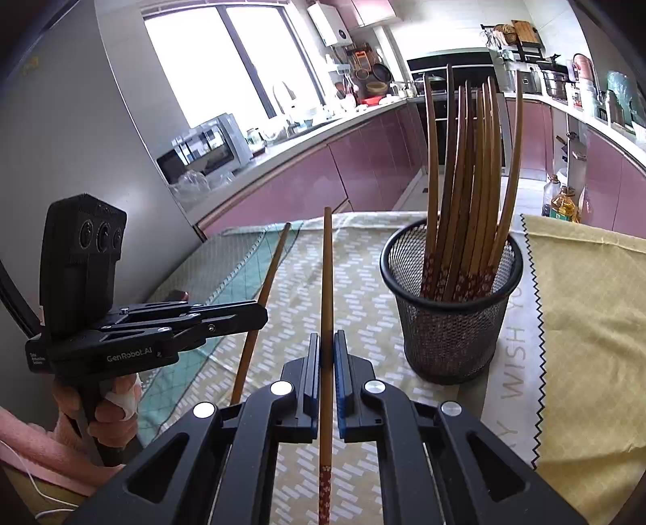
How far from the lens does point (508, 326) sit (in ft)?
0.56

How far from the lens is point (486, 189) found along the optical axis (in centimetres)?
12.7

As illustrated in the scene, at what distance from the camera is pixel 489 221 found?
5.06 inches

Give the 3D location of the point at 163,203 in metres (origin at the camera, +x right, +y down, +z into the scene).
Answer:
(-0.382, -0.182, 0.480)

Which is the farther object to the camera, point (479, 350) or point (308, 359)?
point (479, 350)

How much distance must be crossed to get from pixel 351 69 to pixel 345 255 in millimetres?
2512

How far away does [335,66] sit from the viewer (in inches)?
63.49

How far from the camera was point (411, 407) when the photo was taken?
67mm

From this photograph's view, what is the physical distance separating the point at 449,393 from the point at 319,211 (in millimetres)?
977

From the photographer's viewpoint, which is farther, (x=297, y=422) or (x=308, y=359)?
(x=308, y=359)

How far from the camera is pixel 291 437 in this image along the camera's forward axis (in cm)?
6.7

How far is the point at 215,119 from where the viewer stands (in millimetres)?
721

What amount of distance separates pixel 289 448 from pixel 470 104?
29.7 centimetres

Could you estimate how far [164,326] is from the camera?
0.12 metres

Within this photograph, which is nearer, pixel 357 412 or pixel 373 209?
pixel 357 412

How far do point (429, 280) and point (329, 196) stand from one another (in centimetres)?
99.7

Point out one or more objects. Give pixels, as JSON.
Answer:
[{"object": "yellow cloth", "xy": [586, 307]}, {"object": "black mesh cup", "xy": [450, 315]}]

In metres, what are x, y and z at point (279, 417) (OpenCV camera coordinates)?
(-0.014, 0.044, 0.069)
